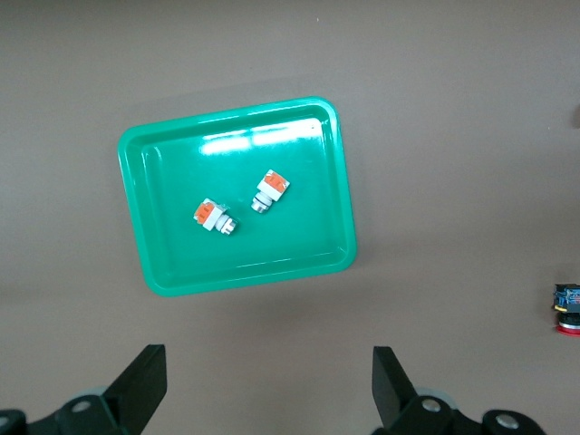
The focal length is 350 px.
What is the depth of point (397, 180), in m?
0.548
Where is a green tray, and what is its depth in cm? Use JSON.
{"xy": [154, 264], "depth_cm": 54.6}
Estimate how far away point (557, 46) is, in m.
0.521
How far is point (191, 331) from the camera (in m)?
0.582
